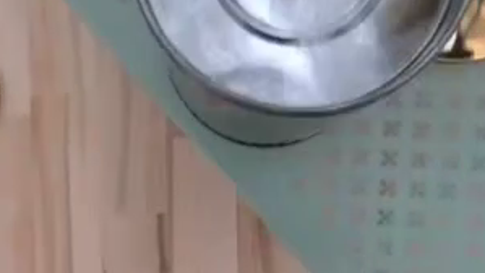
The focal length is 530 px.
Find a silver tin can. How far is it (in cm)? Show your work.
Pixel: (292, 51)
Endpoints: (154, 32), (451, 32)
Size in pixels = 451 − 154 = 297 px
Actual size ≈ 6.7 cm
Distance from the camera = focal length × actual size / size in pixels = 530 × 6.7 / 297 = 12.0 cm
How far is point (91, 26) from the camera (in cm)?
20.3
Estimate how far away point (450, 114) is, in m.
0.201
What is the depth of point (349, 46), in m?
0.119
